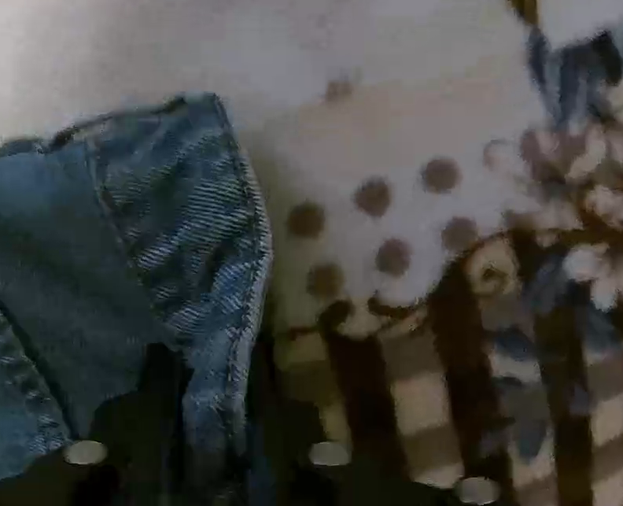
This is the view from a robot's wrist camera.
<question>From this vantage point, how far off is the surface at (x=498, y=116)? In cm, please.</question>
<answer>Roughly 12.9cm.</answer>
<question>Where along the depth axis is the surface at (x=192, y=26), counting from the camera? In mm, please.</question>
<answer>Estimated at 138mm.</answer>
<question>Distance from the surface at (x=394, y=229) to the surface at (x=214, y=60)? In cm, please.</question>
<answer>roughly 7.3cm</answer>
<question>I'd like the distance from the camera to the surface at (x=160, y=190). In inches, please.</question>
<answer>That's 4.4in.</answer>
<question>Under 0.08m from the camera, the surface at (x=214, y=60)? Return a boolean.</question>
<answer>False</answer>
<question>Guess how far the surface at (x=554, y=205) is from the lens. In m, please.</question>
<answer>Estimated at 0.127m.</answer>
